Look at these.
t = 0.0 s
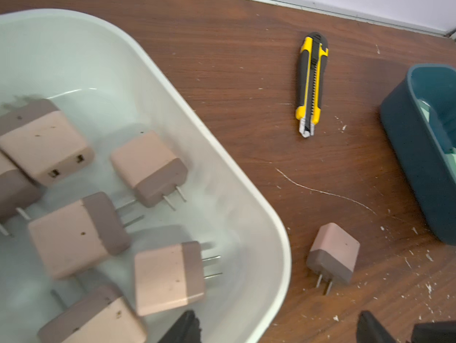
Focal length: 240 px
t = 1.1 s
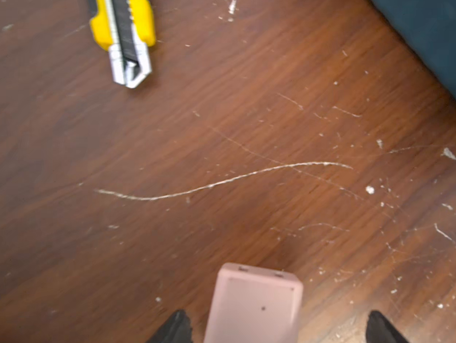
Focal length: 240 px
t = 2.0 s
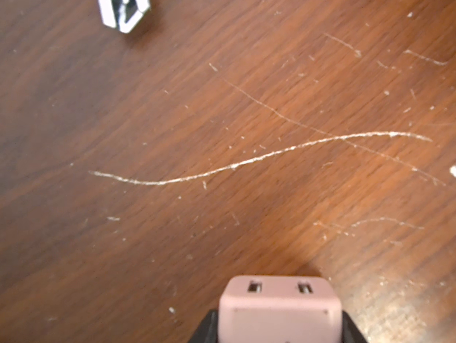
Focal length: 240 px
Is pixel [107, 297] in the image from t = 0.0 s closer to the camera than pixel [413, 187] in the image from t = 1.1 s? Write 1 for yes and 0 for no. 0
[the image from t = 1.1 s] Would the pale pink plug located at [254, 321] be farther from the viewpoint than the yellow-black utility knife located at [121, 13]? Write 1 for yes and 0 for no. 0
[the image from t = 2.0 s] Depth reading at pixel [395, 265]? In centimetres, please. 8.9 cm
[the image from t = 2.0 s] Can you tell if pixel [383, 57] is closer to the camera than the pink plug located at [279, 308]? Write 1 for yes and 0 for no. 0
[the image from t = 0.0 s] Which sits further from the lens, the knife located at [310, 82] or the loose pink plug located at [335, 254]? The knife
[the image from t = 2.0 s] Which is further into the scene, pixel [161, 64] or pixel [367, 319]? Pixel [161, 64]
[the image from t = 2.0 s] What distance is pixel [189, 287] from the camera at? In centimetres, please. 10.4 cm
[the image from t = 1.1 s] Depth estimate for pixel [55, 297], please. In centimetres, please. 13.9 cm
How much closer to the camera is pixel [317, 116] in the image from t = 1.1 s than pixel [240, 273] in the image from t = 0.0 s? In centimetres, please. 6.9 cm
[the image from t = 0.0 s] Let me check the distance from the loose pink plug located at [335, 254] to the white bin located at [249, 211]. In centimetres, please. 10.0 cm
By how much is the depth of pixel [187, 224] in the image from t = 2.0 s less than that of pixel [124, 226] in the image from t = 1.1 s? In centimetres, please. 3.6 cm
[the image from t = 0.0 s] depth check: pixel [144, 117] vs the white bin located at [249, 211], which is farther Pixel [144, 117]
